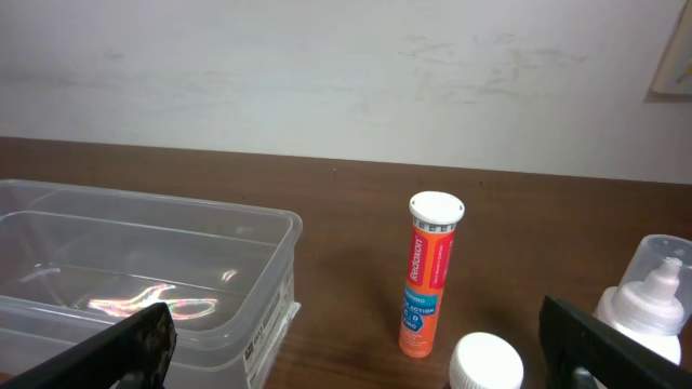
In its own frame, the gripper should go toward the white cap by 6cm to the right and 6cm down.
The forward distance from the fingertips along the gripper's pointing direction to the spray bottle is 7cm.
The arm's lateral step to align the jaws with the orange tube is 6cm to the right.
